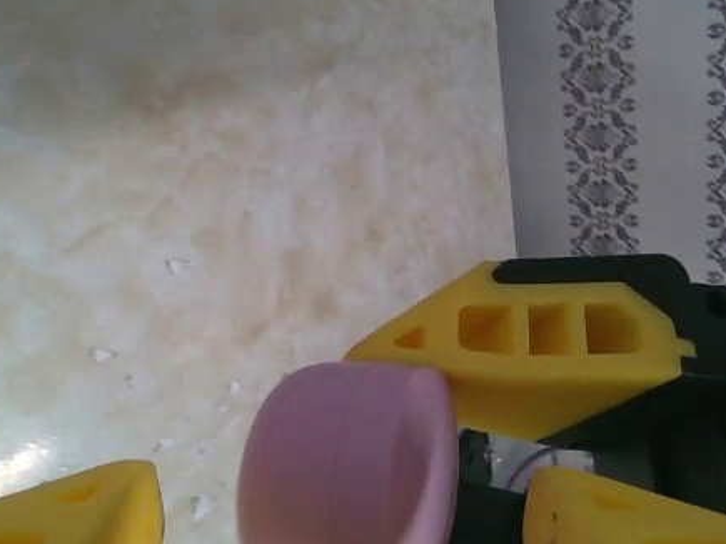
Given the surface at (326, 444) and the surface at (379, 316), return the one farther from the camera.
The surface at (379, 316)

closest to cam between the surface at (149, 474) and the surface at (72, 152)?
The surface at (149, 474)

distance camera the surface at (478, 259)
Measure in meters.
Approx. 0.594 m

Is the surface at (711, 401) nearer the camera than the surface at (179, 147), or is it the reverse?
The surface at (711, 401)

